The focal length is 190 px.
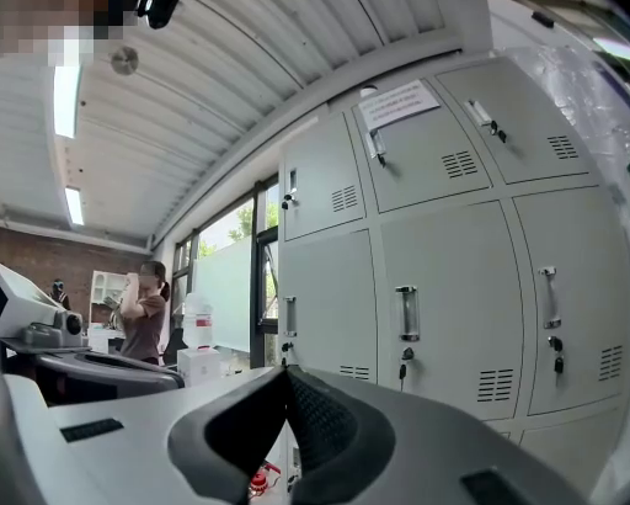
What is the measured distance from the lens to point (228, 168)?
1809mm

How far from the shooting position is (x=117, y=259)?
2.670 metres

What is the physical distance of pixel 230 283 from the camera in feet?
6.303

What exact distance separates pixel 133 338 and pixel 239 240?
4.709 feet

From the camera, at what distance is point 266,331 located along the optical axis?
1.470m

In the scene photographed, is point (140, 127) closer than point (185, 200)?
Yes

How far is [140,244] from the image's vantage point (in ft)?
10.406

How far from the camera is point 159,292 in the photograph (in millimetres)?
970

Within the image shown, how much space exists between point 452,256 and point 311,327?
13.67 inches

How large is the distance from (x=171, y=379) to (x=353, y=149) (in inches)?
24.38

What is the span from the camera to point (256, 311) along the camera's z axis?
5.035 ft

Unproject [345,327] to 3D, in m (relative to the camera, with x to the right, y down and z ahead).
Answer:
(0.072, 0.169, 0.406)

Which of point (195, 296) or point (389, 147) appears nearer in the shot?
point (389, 147)

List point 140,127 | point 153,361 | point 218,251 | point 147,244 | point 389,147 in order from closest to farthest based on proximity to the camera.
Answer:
1. point 389,147
2. point 153,361
3. point 140,127
4. point 218,251
5. point 147,244

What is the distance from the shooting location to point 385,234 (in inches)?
16.38

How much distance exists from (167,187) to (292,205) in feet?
8.611

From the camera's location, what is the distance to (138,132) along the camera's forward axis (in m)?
1.248

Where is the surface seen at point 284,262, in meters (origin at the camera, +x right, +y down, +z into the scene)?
(-0.088, 0.030, 0.538)

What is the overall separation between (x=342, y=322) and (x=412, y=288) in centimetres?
16.9

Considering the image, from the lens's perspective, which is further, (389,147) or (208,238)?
(208,238)

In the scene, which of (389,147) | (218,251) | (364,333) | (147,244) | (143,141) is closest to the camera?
(364,333)

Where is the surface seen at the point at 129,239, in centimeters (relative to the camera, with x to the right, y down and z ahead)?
(-406.3, -41.7, 297.2)

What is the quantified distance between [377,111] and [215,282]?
2298mm
